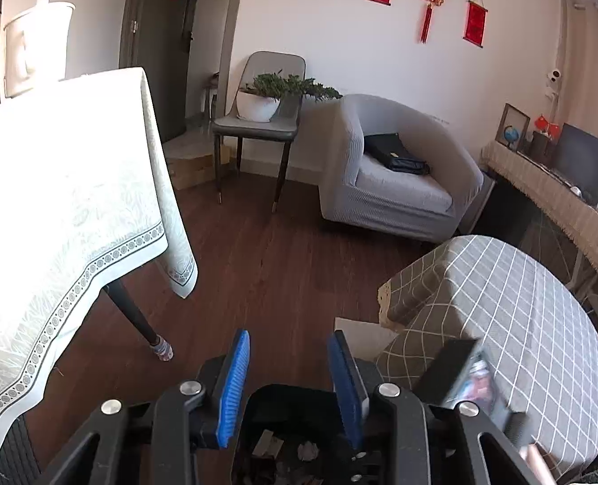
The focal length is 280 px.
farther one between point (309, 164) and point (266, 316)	Point (309, 164).
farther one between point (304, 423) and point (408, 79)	Point (408, 79).
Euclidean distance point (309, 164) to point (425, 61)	1.03 m.
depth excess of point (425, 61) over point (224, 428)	1.21 m.
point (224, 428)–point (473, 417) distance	0.07 m.
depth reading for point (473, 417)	0.06 m.
